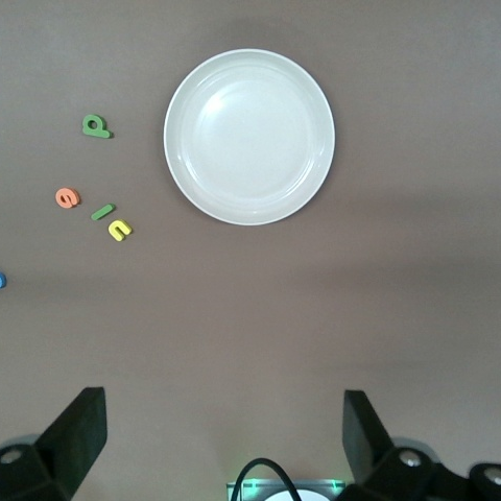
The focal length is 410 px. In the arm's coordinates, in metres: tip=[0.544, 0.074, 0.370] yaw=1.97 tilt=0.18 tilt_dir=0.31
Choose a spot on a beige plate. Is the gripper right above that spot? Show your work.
Beige plate: pixel (248, 137)
Going straight down, the gripper lands at: (248, 216)
Offset right in the image ~ 0.003 m
Offset up in the image ~ 0.094 m
Image right, in the arm's axes = (cos(yaw), sin(yaw)) = (cos(1.97), sin(1.97)) = (-0.389, 0.921)
Image up, in the arm's axes = (-sin(yaw), cos(yaw)) = (-0.921, -0.389)
Move = offset right * image right + offset up * image up = 0.003 * (-0.389, 0.921) + 0.094 * (-0.921, -0.389) = (-0.088, -0.034) m
New position = tip + move = (0.544, 0.074) + (-0.088, -0.034) = (0.456, 0.040) m
Distance to move = sqrt((-0.088)**2 + (-0.034)**2) = 0.094 m
Lined up (within 0.02 m)? 0.094 >= 0.02, so no
